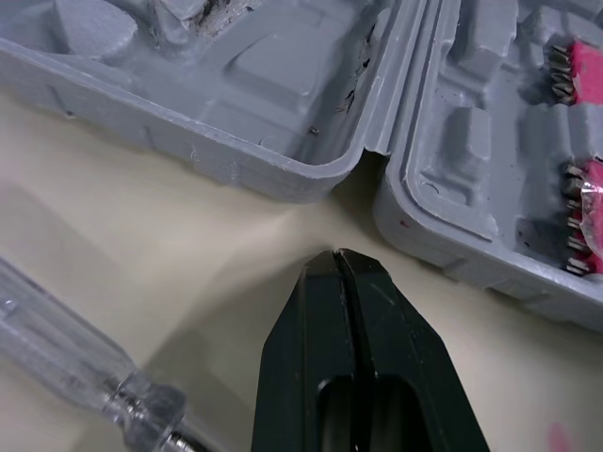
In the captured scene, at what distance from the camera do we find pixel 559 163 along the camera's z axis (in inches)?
4.45

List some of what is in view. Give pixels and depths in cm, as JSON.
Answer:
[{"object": "screwdriver", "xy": [67, 348], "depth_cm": 8.1}]

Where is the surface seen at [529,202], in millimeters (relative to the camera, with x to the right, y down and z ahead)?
(69, -6, 113)

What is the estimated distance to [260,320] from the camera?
0.308ft

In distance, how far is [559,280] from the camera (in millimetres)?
83

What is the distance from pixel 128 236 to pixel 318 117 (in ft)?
0.216

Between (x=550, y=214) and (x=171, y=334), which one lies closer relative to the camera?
(x=171, y=334)

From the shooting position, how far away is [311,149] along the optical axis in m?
0.113

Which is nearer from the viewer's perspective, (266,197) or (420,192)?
(420,192)

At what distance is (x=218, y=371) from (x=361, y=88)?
0.082 m

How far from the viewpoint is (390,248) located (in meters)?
0.109

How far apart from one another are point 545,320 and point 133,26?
14.9 centimetres

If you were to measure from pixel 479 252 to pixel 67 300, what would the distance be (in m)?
0.095

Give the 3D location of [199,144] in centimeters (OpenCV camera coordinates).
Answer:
(-2.4, -1.8, 8.7)

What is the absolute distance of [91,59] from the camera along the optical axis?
103 millimetres

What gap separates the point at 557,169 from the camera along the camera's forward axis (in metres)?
0.113

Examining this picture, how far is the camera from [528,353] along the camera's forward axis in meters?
0.101
